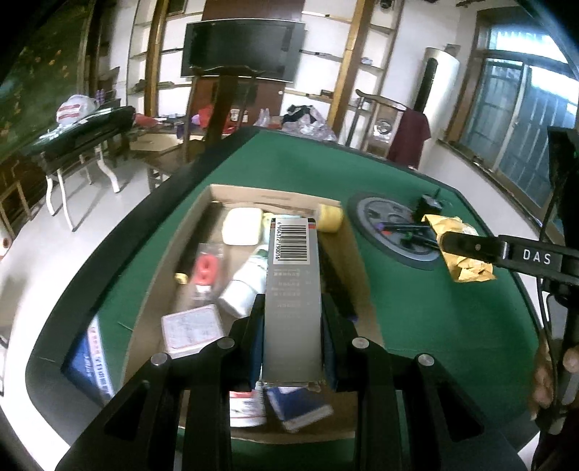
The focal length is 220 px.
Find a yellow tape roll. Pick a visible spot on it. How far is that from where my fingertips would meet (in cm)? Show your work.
Where the fingertips would meet: at (290, 304), depth ~ 13.1 cm
Yellow tape roll: at (328, 216), depth ~ 29.4 cm
Ahead = object depth - fingertip depth = 29.4 - 13.1 = 16.3 cm
Right of the fingertips ~ 5.1 cm
Down from the fingertips ~ -7.4 cm
Total distance = sqrt(ahead**2 + right**2 + down**2) = sqrt(16.3**2 + 5.1**2 + (-7.4)**2) = 18.6 cm
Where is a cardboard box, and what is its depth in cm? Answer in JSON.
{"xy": [165, 296], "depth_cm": 18.5}
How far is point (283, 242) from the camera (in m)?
0.118
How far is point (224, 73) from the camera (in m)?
0.650
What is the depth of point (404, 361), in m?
0.068
